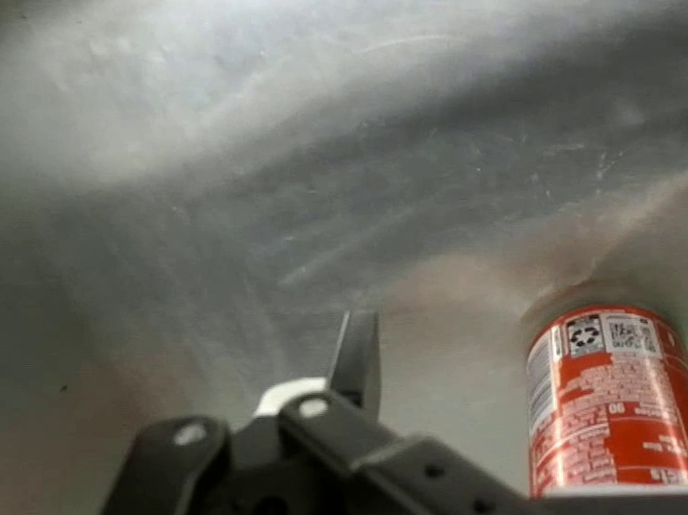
Prompt: What is the distance between the camera and pixel 39,233, in cm? Round it. Return JSON.
Response: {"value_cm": 23}

Prompt: How far away does pixel 133,37 sit from the point where this was shot, in cm? Round it. Return JSON.
Response: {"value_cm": 23}

Prompt: Can you tell how far pixel 555,134 is from the camera, in cm? Round it. Return JSON.
Response: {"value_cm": 21}

Prompt: depth from camera for pixel 326,37
I need it in cm. Round it. Return JSON.
Response: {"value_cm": 21}

Prompt: Range to pixel 398,263, in cm? Round it. Return JSON.
Response: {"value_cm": 24}

Prompt: distance from camera to pixel 75,241, in cm? Round it. Return JSON.
Response: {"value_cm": 24}

Prompt: How far into the scene is pixel 63,392, counting from the camera, in cm? Round it. Return JSON.
Response: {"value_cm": 22}

